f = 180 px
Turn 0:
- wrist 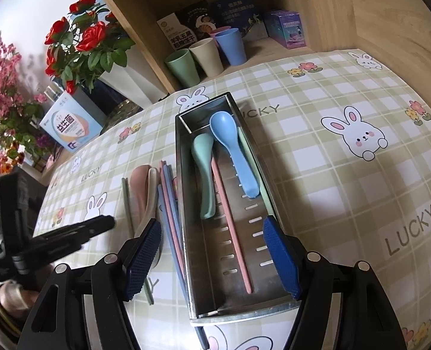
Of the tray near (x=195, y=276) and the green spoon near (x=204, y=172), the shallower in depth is the tray.
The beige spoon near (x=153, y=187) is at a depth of 26.4 centimeters.
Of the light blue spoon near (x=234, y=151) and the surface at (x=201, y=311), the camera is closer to the surface at (x=201, y=311).
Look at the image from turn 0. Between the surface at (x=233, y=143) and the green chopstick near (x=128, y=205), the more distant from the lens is the green chopstick near (x=128, y=205).
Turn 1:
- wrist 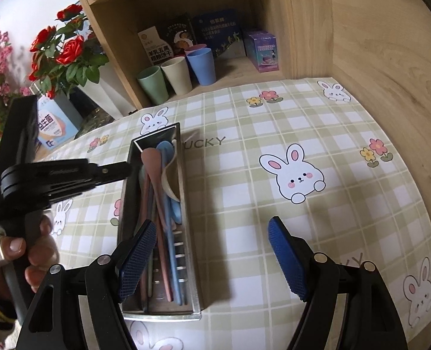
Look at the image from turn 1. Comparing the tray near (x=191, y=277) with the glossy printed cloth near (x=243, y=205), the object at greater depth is the glossy printed cloth.
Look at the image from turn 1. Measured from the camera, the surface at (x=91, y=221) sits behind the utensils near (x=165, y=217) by 3.8 centimeters.
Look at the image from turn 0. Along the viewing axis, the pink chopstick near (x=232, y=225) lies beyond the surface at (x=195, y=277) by 4.8 centimeters.
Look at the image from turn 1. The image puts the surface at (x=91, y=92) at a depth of 39.5 centimeters.
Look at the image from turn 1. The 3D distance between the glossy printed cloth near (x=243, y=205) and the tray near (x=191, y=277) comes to 11.2 centimeters.
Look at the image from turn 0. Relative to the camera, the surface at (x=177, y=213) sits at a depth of 22.8 centimeters.
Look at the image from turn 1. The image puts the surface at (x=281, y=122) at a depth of 30.6 centimeters.
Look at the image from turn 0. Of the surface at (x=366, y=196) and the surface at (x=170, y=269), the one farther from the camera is the surface at (x=170, y=269).
